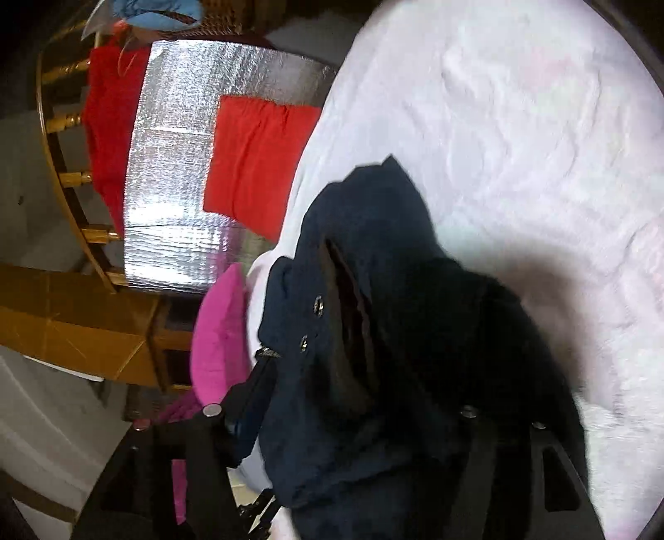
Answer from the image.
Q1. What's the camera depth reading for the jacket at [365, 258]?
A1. 14.4 cm

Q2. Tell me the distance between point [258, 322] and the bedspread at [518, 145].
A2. 57.2 cm

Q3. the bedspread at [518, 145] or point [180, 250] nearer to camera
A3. the bedspread at [518, 145]

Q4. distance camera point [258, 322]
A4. 57.1 cm

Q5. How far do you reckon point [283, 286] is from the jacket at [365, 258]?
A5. 21.2 cm

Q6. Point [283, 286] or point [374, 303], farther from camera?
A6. point [283, 286]

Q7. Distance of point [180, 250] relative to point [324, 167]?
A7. 78.7 cm

